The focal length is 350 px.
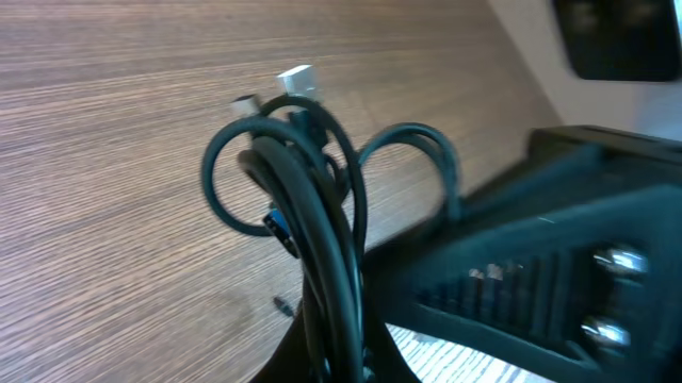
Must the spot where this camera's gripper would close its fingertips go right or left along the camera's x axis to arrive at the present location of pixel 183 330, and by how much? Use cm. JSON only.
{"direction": "left", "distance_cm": 10.1}

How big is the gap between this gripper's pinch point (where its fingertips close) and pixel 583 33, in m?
0.11

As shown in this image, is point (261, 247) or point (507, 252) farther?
point (261, 247)

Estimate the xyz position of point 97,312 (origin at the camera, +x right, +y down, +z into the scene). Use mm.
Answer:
(-144, 71, 202)

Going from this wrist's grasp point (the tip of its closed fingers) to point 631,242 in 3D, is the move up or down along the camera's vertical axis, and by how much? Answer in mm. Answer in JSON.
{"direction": "up", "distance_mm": 22}

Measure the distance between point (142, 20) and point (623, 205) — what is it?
0.34m

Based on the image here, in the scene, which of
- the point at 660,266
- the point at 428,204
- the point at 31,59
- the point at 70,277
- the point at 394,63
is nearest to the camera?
the point at 660,266

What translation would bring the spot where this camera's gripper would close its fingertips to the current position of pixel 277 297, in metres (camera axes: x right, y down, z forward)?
(-0.047, 0.045, 0.165)

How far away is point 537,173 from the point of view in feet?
0.33

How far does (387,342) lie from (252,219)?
0.718 ft

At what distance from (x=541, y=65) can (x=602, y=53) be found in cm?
68.0

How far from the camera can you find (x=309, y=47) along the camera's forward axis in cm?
37.2

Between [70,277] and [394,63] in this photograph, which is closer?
[70,277]

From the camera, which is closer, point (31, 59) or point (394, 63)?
point (31, 59)

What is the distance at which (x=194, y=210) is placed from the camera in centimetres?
25.1

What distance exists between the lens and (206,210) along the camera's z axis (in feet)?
0.84

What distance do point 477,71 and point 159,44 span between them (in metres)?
0.46

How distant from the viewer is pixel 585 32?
10.2 centimetres

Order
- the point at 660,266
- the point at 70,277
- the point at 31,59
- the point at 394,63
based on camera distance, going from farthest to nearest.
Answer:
the point at 394,63, the point at 31,59, the point at 70,277, the point at 660,266

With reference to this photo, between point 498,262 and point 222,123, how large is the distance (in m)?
0.25

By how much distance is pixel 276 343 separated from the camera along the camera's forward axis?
0.814 feet

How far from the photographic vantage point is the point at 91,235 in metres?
0.21

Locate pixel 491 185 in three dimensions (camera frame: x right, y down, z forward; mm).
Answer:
(46, -2, 105)

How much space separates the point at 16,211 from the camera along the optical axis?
199 mm

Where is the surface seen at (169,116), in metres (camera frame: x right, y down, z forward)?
(-0.133, -0.059, 0.265)

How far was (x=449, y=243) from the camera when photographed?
91mm

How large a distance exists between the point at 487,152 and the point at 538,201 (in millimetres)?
426
